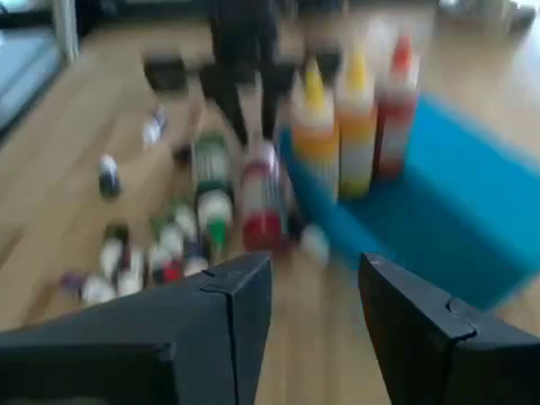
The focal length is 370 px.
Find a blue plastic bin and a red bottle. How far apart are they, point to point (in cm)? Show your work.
Blue plastic bin: pixel (477, 218), depth ~ 26.3 cm
Red bottle: pixel (397, 91), depth ~ 26.2 cm
Offset in the image plane ~ 10.9 cm
Depth offset = 26.3 - 26.2 = 0.1 cm
Distance = sqrt(offset in the image plane**2 + depth offset**2) = sqrt(10.9**2 + 0.1**2) = 10.9 cm
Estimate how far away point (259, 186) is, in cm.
28.6
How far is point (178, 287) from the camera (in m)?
0.073
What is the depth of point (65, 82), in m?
0.490
